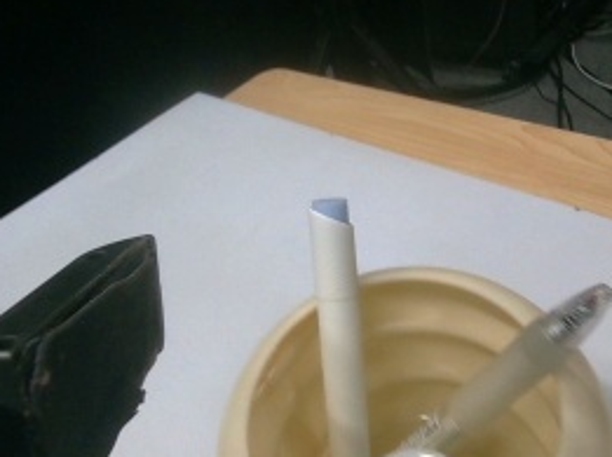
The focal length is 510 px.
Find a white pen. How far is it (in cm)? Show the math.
Position in the image: (338, 338)
Endpoints: (323, 352), (360, 348)
Size in the image = √((360 - 323)² + (352 - 348)²) = 37 px
True size ≈ 1.1 cm
Distance = focal length × true size / size in the image = 510 × 1.1 / 37 = 15.2 cm
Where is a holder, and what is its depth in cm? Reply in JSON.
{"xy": [570, 418], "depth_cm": 11.4}
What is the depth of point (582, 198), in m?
0.33
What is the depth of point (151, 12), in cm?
57.5
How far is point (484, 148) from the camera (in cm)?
38.8
